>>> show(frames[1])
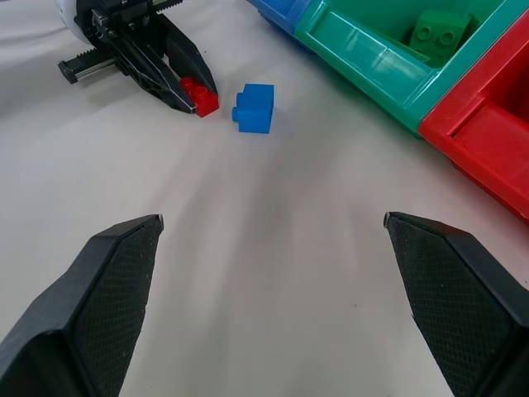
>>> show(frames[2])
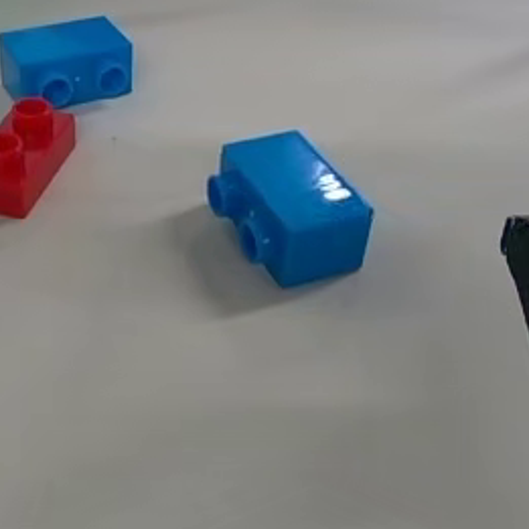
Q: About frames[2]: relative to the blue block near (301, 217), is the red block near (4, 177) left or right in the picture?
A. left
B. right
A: A
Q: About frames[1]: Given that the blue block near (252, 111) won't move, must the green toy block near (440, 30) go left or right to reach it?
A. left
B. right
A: A
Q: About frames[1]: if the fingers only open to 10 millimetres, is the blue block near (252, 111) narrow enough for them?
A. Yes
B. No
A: B
